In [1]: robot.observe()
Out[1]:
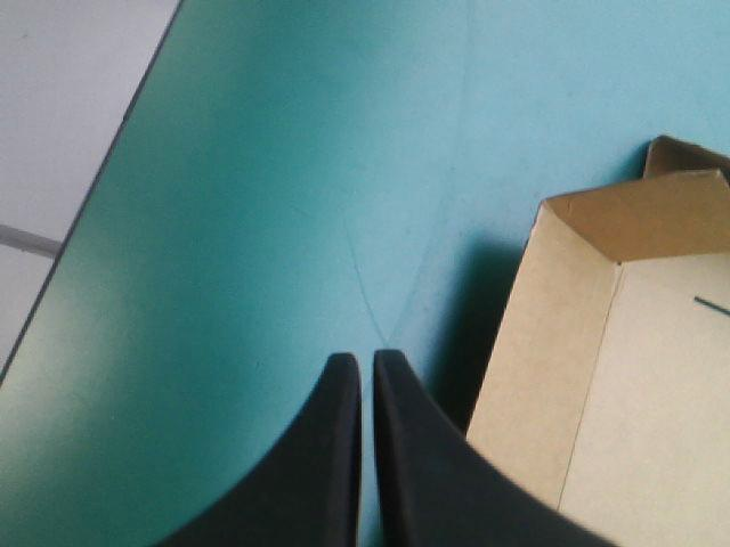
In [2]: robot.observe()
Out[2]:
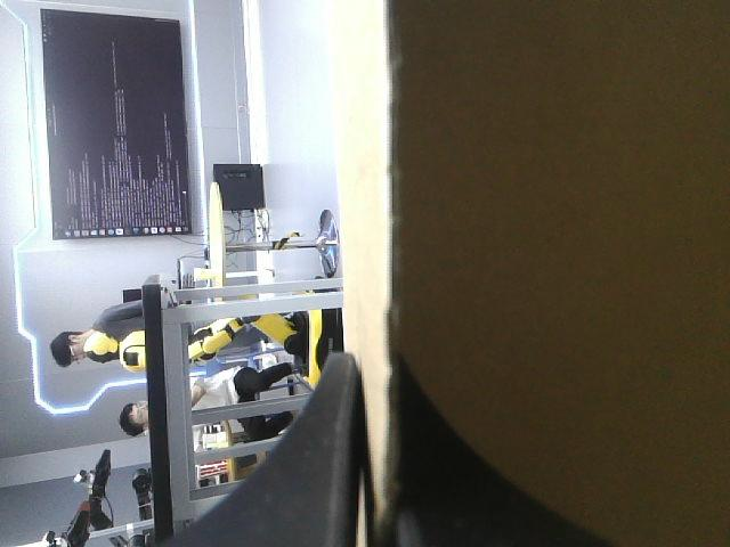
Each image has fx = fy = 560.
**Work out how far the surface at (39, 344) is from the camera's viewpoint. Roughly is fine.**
Approx. 505 cm

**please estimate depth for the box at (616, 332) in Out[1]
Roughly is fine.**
Approx. 37 cm

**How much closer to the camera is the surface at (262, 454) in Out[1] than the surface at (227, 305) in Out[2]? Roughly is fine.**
127 cm

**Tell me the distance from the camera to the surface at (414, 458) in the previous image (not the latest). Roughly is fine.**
Approx. 8 cm

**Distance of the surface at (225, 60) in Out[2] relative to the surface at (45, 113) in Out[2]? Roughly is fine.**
Approx. 166 cm

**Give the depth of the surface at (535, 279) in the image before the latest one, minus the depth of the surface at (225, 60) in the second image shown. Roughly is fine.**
-516 cm

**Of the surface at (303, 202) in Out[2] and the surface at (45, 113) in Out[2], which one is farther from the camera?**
The surface at (45, 113) in Out[2]

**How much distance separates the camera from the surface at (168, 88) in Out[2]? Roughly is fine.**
Approx. 528 cm

